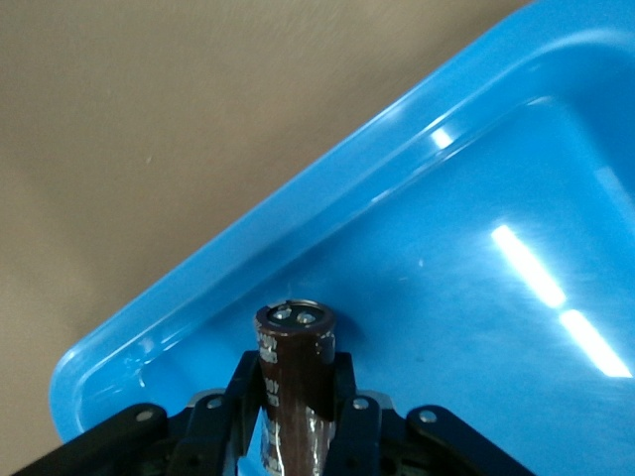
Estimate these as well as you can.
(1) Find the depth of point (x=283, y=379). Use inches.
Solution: Point (x=283, y=379) sits about 5.2 in away.
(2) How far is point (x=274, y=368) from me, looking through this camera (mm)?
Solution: Somewhere near 133 mm.
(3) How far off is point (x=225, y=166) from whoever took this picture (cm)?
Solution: It's roughly 15.9 cm from the lens.
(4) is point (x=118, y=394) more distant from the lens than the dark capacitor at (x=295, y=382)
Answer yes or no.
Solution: Yes.
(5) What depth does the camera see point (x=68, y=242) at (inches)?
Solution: Close to 7.1 in.
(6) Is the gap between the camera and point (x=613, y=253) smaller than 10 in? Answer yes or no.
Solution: Yes.
